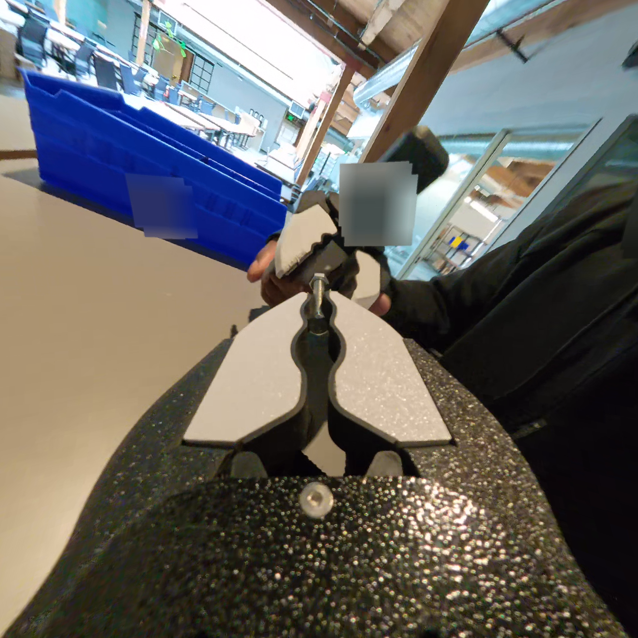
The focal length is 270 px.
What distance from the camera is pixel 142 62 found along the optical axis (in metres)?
4.99

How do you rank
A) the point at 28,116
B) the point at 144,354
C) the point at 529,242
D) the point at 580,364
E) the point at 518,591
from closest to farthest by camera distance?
the point at 518,591
the point at 144,354
the point at 580,364
the point at 529,242
the point at 28,116

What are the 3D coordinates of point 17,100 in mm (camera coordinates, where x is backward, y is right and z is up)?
(-469, -529, 383)

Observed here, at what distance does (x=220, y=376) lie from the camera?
0.08m

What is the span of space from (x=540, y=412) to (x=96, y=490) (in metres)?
0.34

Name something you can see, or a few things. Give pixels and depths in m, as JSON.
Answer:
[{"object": "bolt", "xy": [316, 299], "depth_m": 0.130}]

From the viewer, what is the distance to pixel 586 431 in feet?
0.74

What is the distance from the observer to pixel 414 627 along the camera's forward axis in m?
0.04

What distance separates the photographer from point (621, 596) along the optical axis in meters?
0.18

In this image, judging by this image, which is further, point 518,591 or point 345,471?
point 345,471

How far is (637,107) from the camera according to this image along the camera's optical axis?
1611mm

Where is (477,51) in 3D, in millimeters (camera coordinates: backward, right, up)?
(-3439, 2030, 3443)

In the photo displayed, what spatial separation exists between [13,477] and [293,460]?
140 mm

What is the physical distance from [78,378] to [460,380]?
39.1cm

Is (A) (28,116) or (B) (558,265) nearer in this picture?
(B) (558,265)

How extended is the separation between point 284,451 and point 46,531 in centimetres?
12.3

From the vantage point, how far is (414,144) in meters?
0.20

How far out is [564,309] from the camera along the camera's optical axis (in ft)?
0.94
